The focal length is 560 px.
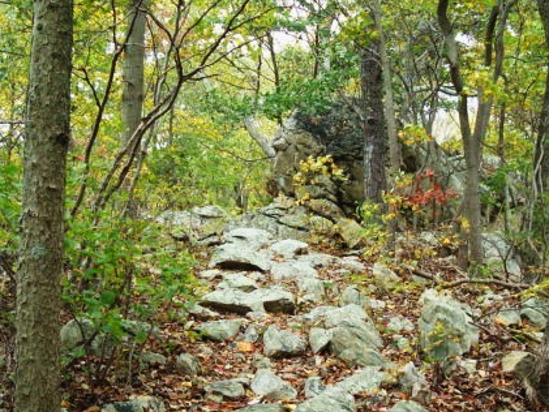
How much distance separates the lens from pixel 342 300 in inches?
280

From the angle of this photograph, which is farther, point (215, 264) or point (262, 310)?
point (215, 264)

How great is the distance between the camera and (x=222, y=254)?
28.2ft

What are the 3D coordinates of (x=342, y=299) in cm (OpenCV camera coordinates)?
(86, 119, 713)

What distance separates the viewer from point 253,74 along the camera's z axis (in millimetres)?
21661

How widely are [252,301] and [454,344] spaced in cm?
244

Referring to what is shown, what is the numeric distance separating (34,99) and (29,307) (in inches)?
34.0

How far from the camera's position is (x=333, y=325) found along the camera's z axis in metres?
6.06

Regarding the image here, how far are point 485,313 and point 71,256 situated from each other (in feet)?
15.1

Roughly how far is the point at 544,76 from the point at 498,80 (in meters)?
4.18

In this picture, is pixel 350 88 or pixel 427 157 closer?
pixel 427 157

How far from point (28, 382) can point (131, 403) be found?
76.4 inches

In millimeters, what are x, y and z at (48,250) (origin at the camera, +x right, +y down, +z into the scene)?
(-946, 189, 2336)

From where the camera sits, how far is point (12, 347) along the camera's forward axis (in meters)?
3.94

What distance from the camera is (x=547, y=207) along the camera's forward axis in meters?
9.55

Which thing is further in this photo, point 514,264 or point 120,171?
point 514,264

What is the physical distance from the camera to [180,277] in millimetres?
4588

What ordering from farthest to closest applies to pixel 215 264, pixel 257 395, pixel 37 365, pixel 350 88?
1. pixel 350 88
2. pixel 215 264
3. pixel 257 395
4. pixel 37 365

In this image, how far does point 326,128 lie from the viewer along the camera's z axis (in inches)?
518

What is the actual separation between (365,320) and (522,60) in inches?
260

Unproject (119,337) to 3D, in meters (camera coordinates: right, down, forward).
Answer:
(-1.07, 0.91, 3.82)

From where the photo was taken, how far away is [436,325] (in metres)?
5.56

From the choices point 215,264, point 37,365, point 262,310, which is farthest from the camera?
point 215,264
